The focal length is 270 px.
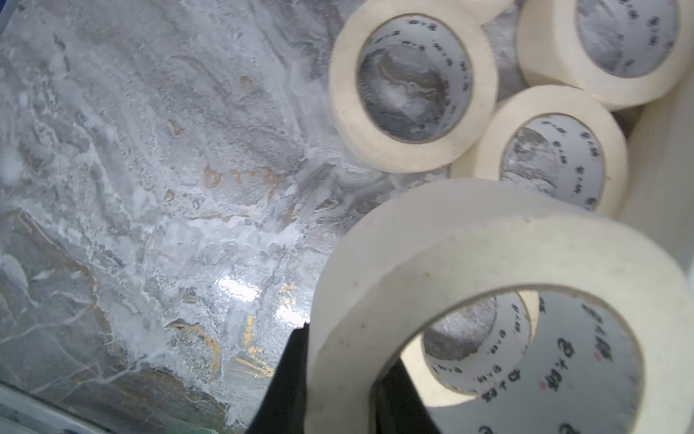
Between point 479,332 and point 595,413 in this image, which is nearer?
point 595,413

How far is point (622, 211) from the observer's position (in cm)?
19.1

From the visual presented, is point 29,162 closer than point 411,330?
No

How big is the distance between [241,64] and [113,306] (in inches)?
7.67

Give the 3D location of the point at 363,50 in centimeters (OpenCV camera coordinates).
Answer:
(1.0, -10.3, 16.9)

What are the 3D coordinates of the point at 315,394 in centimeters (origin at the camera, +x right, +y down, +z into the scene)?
(-0.8, 3.9, 6.7)

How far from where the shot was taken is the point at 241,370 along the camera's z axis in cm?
21.5

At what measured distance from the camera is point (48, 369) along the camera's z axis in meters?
0.20

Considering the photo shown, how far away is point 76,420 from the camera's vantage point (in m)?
0.21

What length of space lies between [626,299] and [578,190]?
17.1 cm

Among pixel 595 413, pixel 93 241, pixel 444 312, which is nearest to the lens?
pixel 444 312

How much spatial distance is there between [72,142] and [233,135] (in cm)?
11.4

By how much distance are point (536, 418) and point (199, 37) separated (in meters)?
0.28

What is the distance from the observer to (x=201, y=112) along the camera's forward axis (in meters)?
0.19

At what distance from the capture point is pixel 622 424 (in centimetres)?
8.8

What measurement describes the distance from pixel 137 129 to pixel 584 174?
336 millimetres

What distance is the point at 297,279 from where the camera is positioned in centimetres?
21.3

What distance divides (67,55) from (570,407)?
0.34 m

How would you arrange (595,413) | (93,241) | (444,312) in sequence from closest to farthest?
(444,312) → (595,413) → (93,241)

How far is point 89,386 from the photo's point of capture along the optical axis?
20.6cm

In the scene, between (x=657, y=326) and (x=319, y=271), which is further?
(x=319, y=271)

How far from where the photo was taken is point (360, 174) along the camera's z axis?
0.21 meters

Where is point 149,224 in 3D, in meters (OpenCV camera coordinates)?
(-0.147, 0.005, 0.198)
